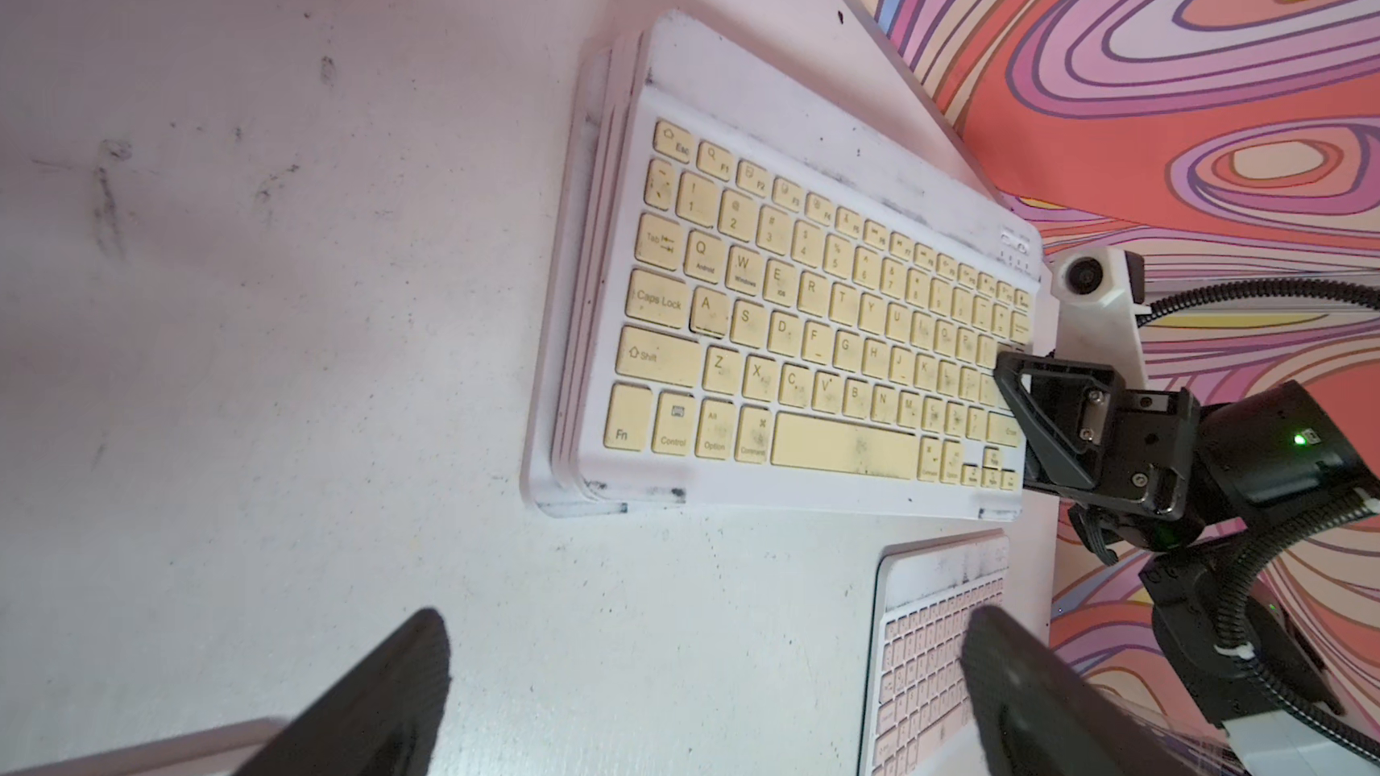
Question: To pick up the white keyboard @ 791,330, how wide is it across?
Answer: Approx. 154 millimeters.

